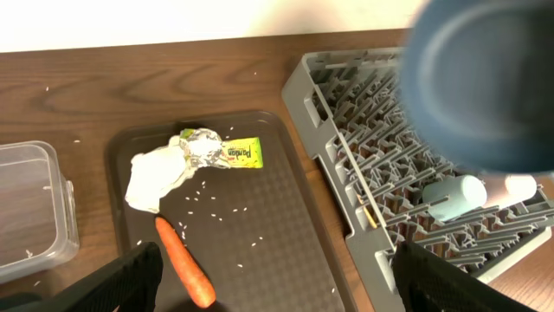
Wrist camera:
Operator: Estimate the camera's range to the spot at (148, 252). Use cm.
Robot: 8.6 cm
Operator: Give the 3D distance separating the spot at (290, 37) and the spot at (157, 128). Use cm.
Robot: 38.1 cm
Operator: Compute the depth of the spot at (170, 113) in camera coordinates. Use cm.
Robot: 48.2 cm
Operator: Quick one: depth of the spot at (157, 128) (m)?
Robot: 0.459 m
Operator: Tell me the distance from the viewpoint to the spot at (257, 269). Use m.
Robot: 0.417 m
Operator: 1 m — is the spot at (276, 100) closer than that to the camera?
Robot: Yes
